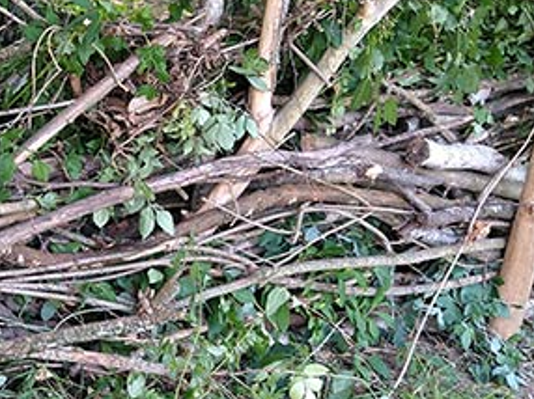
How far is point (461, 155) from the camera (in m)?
3.86
